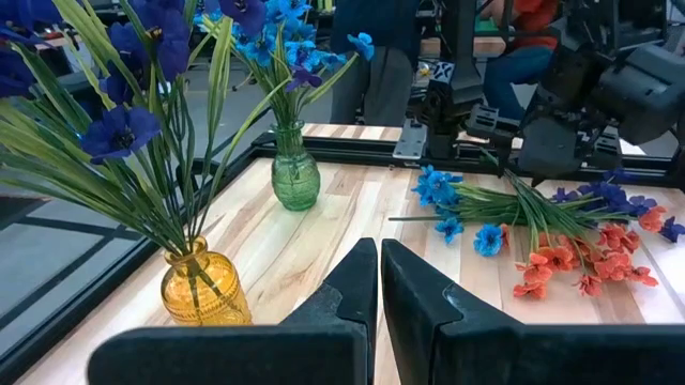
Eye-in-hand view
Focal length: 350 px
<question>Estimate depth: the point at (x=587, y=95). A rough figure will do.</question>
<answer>0.36 m</answer>
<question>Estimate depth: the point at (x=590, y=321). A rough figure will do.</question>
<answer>0.34 m</answer>
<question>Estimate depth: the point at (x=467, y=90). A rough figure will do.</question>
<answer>0.53 m</answer>
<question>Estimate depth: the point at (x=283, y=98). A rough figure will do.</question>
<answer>0.44 m</answer>
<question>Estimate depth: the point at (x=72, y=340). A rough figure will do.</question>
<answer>0.36 m</answer>
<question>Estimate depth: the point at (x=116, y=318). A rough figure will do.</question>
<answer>0.39 m</answer>
